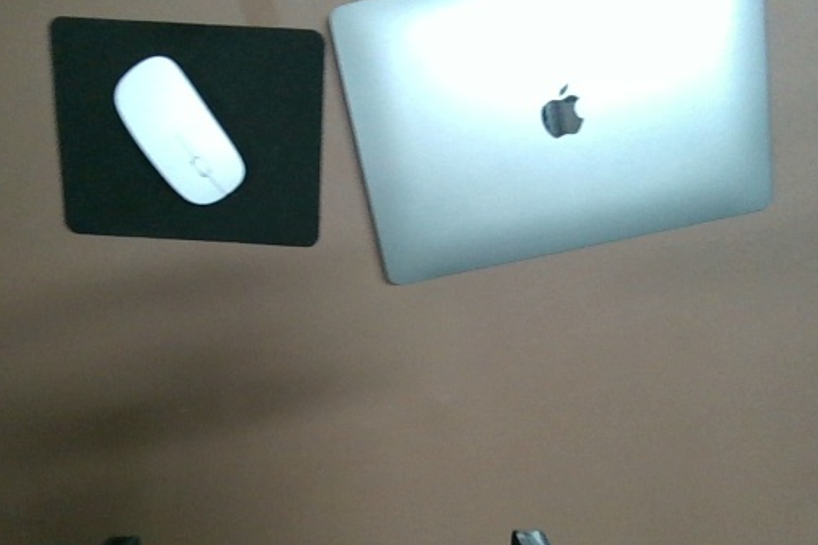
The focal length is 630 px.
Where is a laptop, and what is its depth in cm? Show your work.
Pixel: (559, 102)
Edges: (359, 147), (765, 56)
Size in pixels = √((765 - 359)² + (147 - 56)²) = 416 px
Physical size ≈ 30.2 cm
Depth = focal length × physical size / size in pixels = 630 × 30.2 / 416 = 45.7 cm
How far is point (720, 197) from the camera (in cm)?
47.9
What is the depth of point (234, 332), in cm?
52.7
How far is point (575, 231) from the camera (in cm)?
48.9
